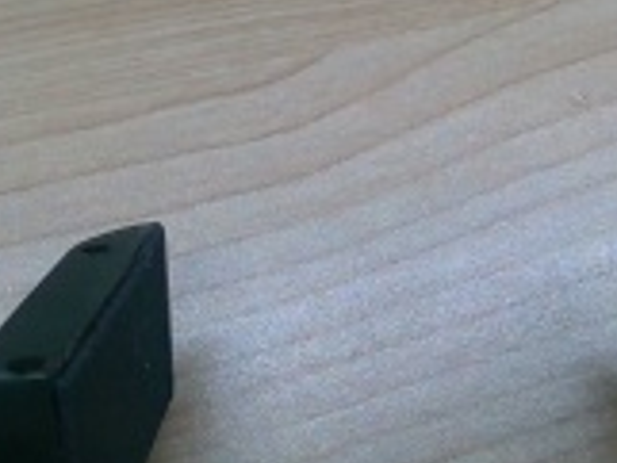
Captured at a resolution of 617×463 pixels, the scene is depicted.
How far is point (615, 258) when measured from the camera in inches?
4.76

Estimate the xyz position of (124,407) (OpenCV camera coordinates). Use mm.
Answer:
(-18, 17, 80)

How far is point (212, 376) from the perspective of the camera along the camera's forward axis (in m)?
0.11

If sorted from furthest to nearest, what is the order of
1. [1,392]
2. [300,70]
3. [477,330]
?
[300,70]
[477,330]
[1,392]

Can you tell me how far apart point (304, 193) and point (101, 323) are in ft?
0.18

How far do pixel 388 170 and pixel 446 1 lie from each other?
0.121 feet

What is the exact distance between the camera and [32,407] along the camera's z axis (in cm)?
6.7

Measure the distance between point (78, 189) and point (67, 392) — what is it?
0.07 metres

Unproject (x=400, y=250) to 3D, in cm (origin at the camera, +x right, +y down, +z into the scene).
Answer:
(1.4, 0.3, 12.2)

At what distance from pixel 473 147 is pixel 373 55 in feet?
0.08

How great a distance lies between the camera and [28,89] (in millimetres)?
136

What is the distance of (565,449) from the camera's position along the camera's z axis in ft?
0.35

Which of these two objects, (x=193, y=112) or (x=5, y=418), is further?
(x=193, y=112)

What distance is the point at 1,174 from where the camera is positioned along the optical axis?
128 millimetres

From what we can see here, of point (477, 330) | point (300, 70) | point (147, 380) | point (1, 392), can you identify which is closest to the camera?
point (1, 392)

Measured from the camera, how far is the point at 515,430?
108 mm

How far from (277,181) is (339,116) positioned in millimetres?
16

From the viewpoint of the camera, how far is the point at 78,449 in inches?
2.73

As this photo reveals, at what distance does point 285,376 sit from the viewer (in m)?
0.11

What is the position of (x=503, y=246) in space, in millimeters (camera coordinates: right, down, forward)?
(29, 2, 122)

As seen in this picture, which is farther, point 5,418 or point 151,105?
point 151,105

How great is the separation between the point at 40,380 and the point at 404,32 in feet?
0.32

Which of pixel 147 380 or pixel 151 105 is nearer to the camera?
pixel 147 380
